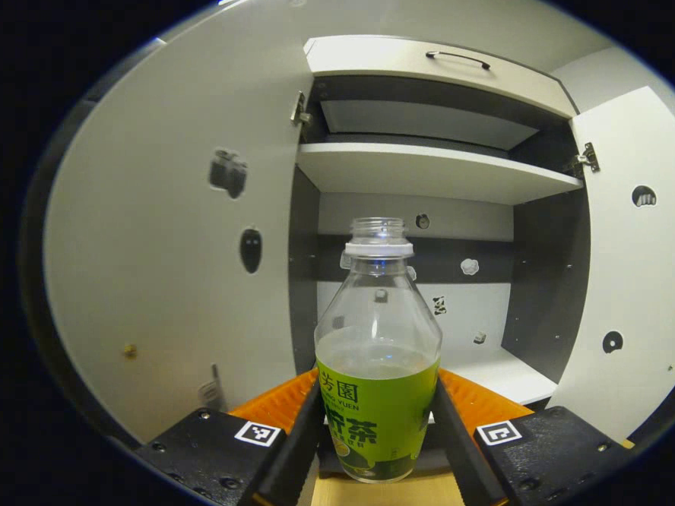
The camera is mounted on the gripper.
> whether the bottle at (378, 365) is farther from the viewer than the spot at (480, 147)
True or false?
false
> Find the distance between the spot at (294, 213) and the camera. Reply in plain English.
Seen from the camera, the spot at (294, 213) lies at a depth of 368 millimetres.
> In this image, is the spot at (305, 288) over 190 millimetres away from the camera? True or false?
true
> What distance is the spot at (370, 316) from the camera at? Reply in plain English.
Measured from the camera, the spot at (370, 316) is 100 millimetres away.
